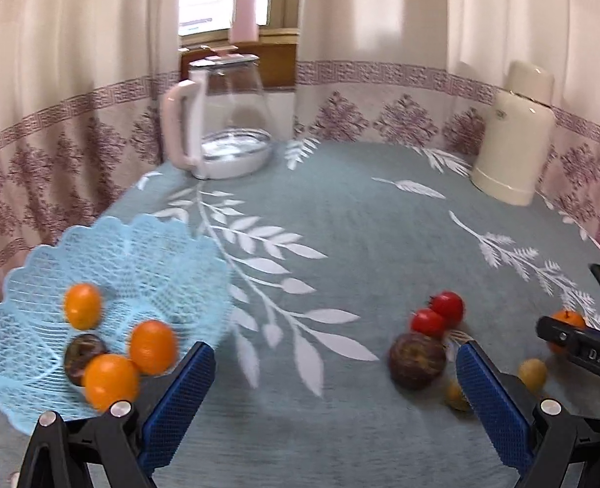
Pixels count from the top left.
The estimated depth of the light blue basket @ (150, 253) from the camera is twenty-six centimetres.
The direct distance between the surface at (440, 200) and the light blue basket @ (150, 253) works out to thirty-seven centimetres.
Between the surface at (550, 75) and the surface at (408, 51), the distance is thirty-one centimetres.
Relative to the camera, the surface at (484, 32) sits at a depth of forty-six centimetres.
The 3D distance between the surface at (163, 318) and the surface at (281, 368) comes to eleven centimetres.
